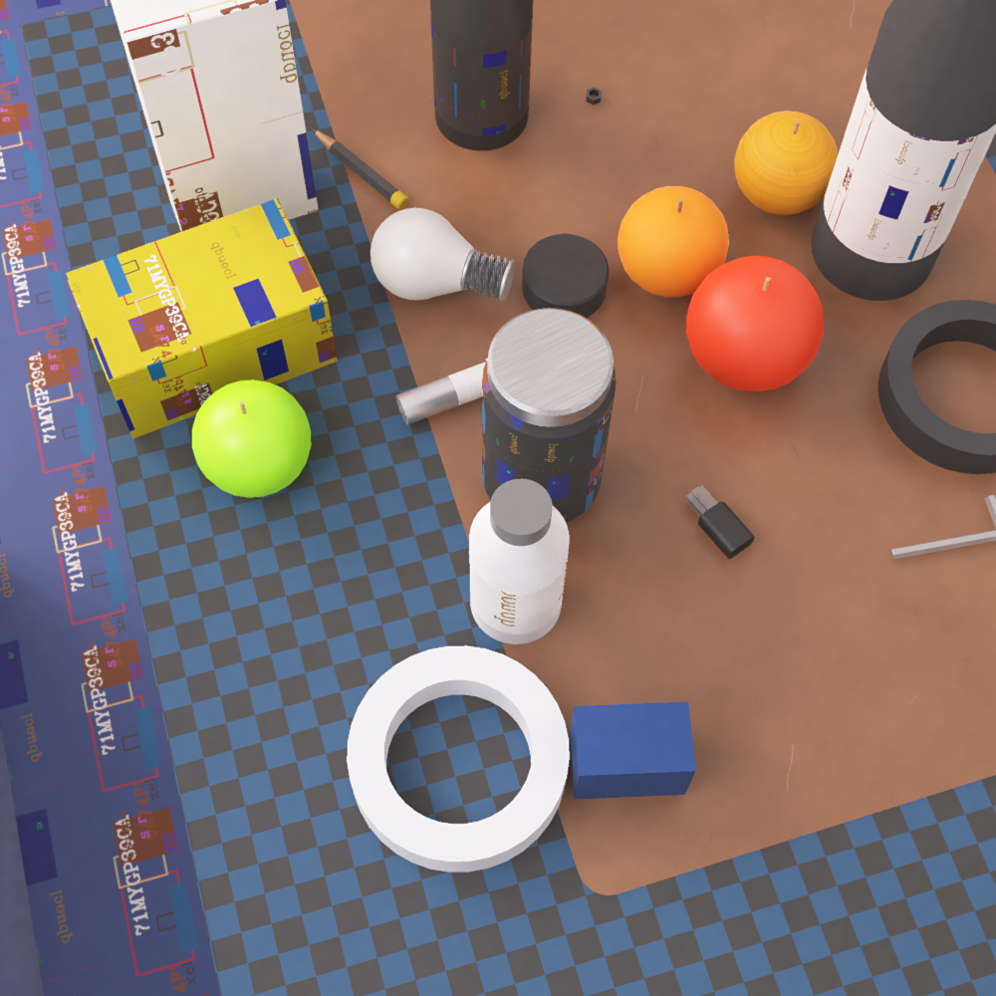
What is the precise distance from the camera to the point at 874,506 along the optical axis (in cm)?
87.3

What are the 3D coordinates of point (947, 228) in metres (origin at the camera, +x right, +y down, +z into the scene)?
(0.259, -0.155, 0.886)

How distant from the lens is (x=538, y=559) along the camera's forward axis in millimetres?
752

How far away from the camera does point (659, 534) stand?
864 millimetres

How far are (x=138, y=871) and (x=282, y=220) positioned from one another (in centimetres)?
84.4

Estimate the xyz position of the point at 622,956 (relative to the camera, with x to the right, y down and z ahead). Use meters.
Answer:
(0.062, 0.228, 0.763)

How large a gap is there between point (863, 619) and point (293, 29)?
539 mm

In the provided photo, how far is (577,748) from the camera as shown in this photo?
2.504 feet

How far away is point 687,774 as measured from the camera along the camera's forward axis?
764mm

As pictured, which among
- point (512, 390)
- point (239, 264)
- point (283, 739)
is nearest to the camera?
point (512, 390)

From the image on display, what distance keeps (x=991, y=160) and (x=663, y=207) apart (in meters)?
0.243

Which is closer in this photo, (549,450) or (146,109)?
(549,450)

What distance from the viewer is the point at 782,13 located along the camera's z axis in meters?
1.034

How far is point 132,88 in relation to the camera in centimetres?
100.1

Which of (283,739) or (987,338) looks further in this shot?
(987,338)

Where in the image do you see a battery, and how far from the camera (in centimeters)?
(441,394), 88.2 centimeters

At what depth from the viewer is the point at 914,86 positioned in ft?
2.537

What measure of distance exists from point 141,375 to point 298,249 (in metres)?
0.114
